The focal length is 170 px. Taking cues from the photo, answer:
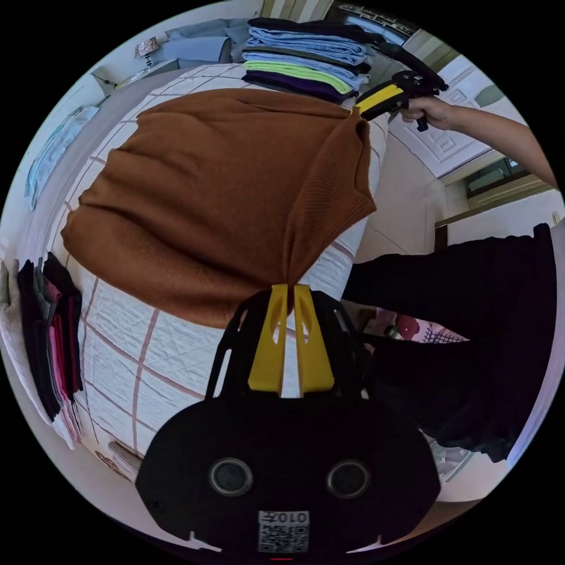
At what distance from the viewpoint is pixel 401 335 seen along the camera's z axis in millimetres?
577

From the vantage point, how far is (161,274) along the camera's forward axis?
184 mm

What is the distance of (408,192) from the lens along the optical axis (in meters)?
1.098

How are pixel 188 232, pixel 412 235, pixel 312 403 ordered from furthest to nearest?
1. pixel 412 235
2. pixel 188 232
3. pixel 312 403

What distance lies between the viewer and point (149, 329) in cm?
24.0

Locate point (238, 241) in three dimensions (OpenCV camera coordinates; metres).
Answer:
(-0.068, -0.069, 0.233)

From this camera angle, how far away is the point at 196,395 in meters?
0.249

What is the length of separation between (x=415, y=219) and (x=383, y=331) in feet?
3.821

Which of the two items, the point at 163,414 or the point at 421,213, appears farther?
the point at 421,213

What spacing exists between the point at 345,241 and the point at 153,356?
0.435m

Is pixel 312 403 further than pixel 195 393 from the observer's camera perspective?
No

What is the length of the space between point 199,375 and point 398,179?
1838 millimetres

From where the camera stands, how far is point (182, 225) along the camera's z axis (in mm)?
217

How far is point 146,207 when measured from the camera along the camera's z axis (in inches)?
7.93

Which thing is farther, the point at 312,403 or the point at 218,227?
the point at 218,227

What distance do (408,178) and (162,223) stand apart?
1.924 metres

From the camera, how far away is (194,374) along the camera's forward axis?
0.823 ft

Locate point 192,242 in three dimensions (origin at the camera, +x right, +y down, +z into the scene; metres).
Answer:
(-0.139, -0.068, 0.221)

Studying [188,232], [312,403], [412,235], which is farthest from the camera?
[412,235]

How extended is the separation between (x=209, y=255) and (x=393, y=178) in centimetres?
164.0

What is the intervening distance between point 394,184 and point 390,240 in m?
0.564

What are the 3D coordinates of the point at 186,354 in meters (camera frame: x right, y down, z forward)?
(-0.174, 0.118, 0.251)

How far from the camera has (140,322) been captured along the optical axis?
23.8 centimetres
